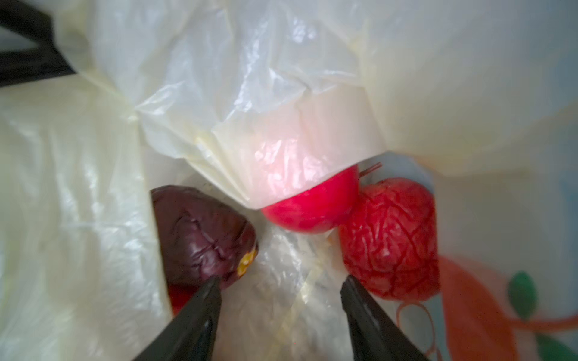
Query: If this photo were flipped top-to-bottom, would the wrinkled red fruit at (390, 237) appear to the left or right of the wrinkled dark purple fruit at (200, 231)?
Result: right
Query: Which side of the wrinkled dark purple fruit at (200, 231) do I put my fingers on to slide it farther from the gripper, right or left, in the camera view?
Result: right
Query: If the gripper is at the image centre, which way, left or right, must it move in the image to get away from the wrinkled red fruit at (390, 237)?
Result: left
